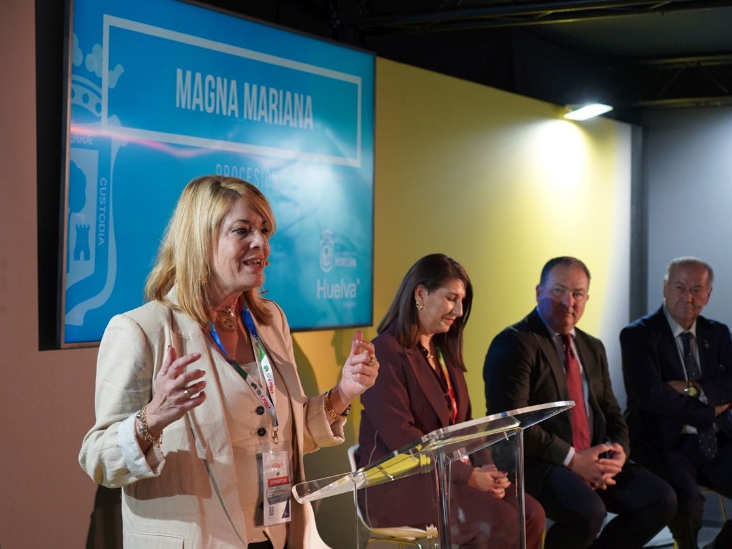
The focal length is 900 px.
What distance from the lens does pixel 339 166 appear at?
15.6ft

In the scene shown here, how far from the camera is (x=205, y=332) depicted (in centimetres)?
245

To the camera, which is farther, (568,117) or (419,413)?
(568,117)

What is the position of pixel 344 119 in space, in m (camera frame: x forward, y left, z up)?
(4.77, 0.12, 0.82)

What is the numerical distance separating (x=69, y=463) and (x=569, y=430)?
2.40 metres

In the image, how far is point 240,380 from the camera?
2.43m

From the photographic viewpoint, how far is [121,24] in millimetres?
3582

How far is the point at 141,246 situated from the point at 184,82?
0.75m

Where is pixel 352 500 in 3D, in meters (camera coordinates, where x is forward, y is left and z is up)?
(4.94, 0.07, -1.25)

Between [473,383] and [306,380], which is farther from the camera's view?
[473,383]

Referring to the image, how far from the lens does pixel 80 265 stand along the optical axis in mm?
3429

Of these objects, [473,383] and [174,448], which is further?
[473,383]

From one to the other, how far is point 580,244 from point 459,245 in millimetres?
1835

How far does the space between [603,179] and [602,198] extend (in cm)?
16

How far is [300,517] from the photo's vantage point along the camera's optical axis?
98.4 inches

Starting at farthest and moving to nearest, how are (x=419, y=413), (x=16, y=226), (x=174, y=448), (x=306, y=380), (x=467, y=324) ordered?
(x=467, y=324)
(x=306, y=380)
(x=419, y=413)
(x=16, y=226)
(x=174, y=448)

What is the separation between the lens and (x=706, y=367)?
535 cm

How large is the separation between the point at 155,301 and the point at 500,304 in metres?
4.13

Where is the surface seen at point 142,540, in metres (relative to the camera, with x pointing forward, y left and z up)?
(2.31, 0.58, -0.69)

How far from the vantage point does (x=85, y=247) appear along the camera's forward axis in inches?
136

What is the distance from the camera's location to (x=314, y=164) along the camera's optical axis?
15.1ft

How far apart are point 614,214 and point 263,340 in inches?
232

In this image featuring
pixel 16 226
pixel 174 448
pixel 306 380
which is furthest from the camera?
pixel 306 380
